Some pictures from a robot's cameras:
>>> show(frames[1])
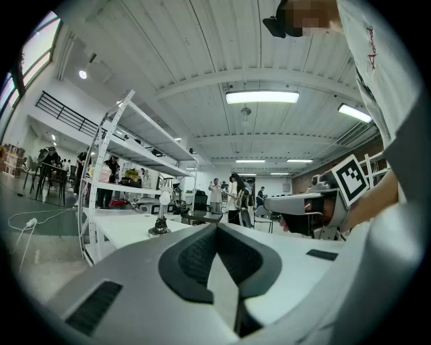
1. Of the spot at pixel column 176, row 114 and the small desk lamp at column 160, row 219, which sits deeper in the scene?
spot at pixel column 176, row 114
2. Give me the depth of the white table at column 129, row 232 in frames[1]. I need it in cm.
47
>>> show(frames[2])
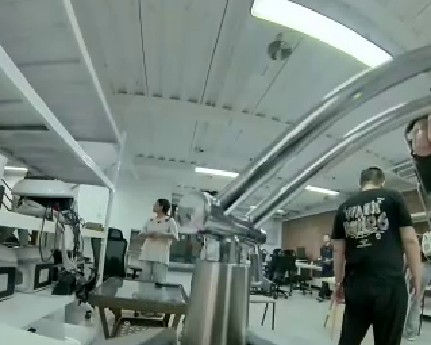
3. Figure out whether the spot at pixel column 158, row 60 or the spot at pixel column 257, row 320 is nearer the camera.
spot at pixel column 158, row 60
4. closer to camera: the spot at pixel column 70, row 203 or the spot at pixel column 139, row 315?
spot at pixel column 70, row 203
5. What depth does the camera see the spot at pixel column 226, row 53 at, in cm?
198
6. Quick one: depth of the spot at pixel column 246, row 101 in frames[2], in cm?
263
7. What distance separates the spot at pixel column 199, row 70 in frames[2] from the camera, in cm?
221
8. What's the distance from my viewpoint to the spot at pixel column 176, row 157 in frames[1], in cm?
228
